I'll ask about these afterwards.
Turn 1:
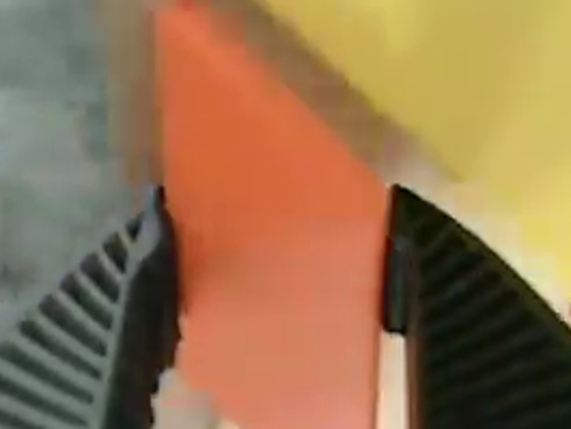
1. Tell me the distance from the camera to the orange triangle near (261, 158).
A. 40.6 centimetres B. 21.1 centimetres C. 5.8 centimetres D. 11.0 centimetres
D. 11.0 centimetres
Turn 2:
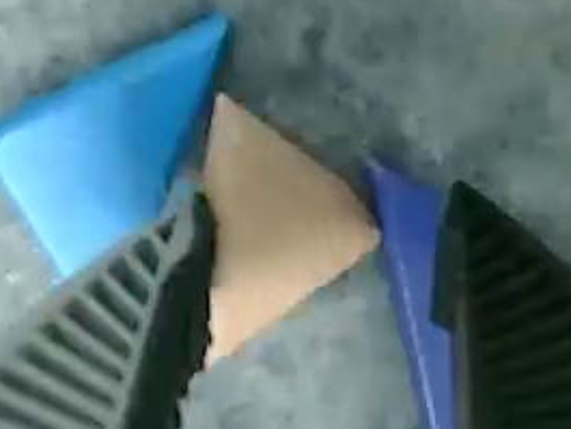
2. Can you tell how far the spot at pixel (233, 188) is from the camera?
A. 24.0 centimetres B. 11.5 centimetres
B. 11.5 centimetres
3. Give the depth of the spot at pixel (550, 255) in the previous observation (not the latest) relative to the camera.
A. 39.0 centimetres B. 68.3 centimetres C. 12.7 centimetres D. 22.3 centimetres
C. 12.7 centimetres
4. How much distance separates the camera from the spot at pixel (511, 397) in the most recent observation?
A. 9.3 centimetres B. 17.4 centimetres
A. 9.3 centimetres
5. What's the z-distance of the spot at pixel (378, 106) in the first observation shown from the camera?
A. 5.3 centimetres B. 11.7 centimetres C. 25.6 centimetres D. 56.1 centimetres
B. 11.7 centimetres
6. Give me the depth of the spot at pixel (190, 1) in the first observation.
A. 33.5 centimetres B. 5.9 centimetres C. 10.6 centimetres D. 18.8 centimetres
C. 10.6 centimetres
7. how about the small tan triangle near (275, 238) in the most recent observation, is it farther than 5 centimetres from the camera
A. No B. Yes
B. Yes
